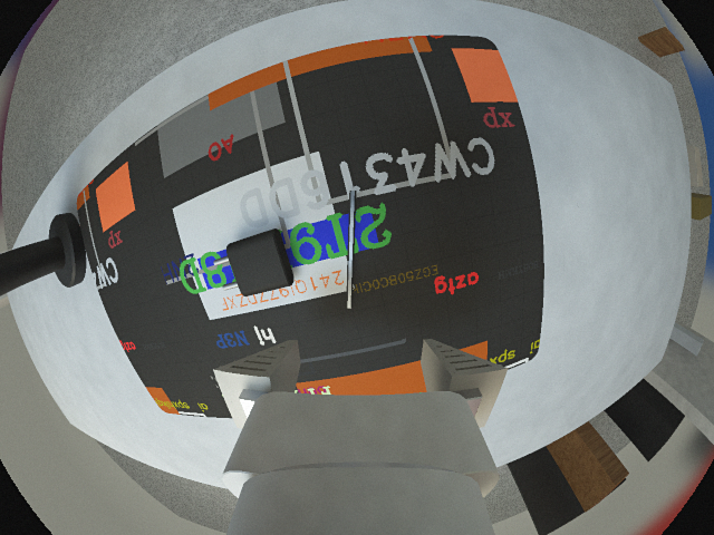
The spot at pixel (x=466, y=32) lies at a distance from the plug at (x=258, y=263) of about 23.3 cm.
Along the camera's viewing axis, the plug at (x=258, y=263) is 15.2 cm out.
distance from the spot at pixel (x=348, y=357) to the spot at pixel (x=117, y=353) is roughly 29.5 cm
The z-distance from the camera to the spot at pixel (x=444, y=133) is 14.4 cm.
